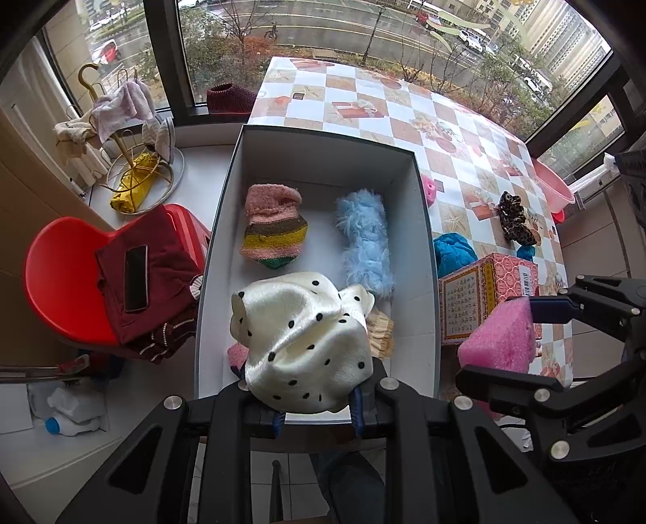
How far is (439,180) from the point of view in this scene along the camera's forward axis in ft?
1.25

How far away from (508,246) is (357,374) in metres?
0.47

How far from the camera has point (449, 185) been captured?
38.3 centimetres

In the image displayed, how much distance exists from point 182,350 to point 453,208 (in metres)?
0.88

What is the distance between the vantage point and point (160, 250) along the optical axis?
0.51 meters

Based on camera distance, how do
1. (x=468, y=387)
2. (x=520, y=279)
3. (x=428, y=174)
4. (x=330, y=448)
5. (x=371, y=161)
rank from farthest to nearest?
(x=428, y=174)
(x=371, y=161)
(x=330, y=448)
(x=520, y=279)
(x=468, y=387)

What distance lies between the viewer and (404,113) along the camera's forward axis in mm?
421

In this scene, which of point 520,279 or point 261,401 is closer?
point 261,401

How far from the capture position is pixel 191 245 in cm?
53.9

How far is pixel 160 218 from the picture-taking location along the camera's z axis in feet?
1.72

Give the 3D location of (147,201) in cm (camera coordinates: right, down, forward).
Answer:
(-72.8, -31.5, 84.9)

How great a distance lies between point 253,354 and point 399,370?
231 millimetres

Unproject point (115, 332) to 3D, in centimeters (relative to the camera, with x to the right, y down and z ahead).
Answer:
(-46.3, 13.3, 41.9)

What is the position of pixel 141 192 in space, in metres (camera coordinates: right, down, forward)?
(-0.735, -0.349, 0.810)

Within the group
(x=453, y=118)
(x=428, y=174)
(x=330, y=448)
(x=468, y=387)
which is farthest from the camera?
(x=453, y=118)

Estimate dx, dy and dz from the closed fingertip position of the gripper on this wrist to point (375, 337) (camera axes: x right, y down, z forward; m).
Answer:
(0.062, 0.030, 0.117)

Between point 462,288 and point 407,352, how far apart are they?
3.52 inches

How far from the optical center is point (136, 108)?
0.46 meters

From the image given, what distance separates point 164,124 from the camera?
670mm

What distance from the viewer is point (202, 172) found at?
93.3 centimetres

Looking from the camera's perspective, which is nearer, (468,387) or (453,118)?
(468,387)

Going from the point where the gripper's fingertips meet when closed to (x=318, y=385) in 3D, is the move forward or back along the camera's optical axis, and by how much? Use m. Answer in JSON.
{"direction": "back", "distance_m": 0.056}

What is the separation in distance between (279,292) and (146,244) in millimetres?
596

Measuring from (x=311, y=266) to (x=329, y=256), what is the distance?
2.6 centimetres

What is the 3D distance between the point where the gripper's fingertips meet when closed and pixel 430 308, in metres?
0.14

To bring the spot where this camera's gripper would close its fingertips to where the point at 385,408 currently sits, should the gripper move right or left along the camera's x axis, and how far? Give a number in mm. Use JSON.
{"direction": "right", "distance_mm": 23}

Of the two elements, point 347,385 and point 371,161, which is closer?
point 347,385
